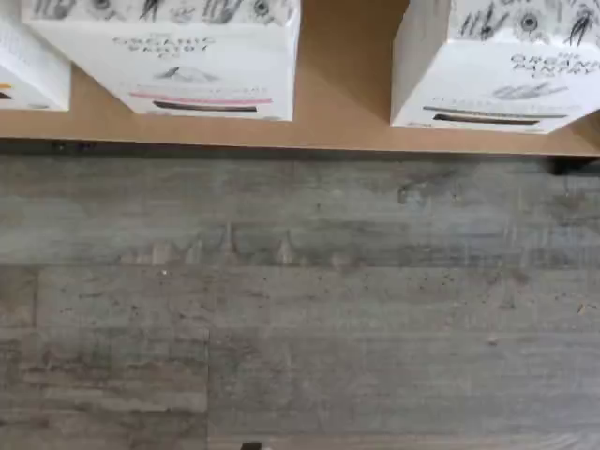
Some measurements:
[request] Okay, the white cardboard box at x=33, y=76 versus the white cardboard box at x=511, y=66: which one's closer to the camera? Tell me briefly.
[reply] The white cardboard box at x=511, y=66, it seems.
